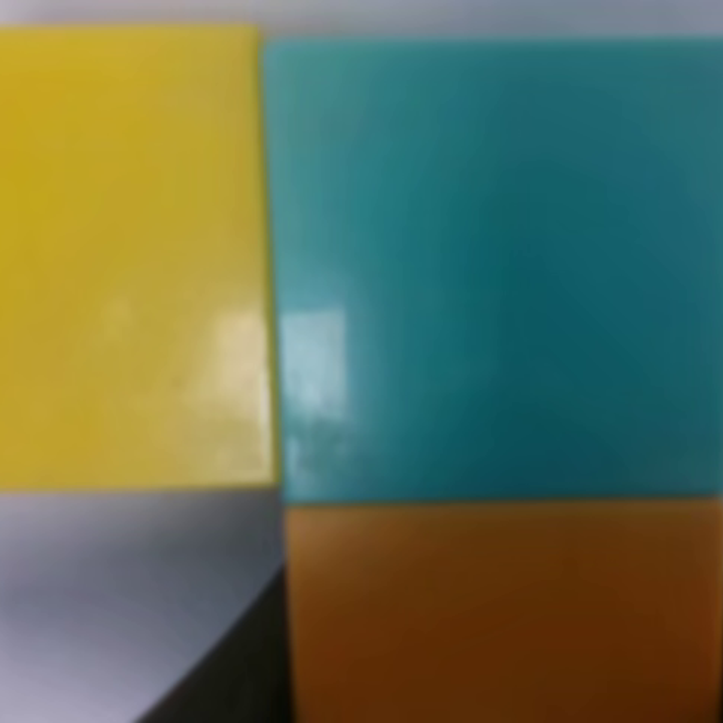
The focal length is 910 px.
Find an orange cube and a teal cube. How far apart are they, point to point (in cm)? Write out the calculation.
Orange cube: pixel (503, 603), depth: about 9.4 cm
Teal cube: pixel (503, 264), depth: about 8.8 cm
Offset in the image plane: about 3.4 cm
Depth offset = 9.4 - 8.8 = 0.6 cm
Straight-line distance = sqrt(offset in the image plane^2 + depth offset^2) = sqrt(3.4^2 + 0.6^2) = 3.5 cm
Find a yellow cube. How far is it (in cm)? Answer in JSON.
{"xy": [113, 256], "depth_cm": 8.9}
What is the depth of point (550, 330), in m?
0.089
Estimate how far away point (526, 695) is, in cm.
9.6
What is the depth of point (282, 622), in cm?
10.4
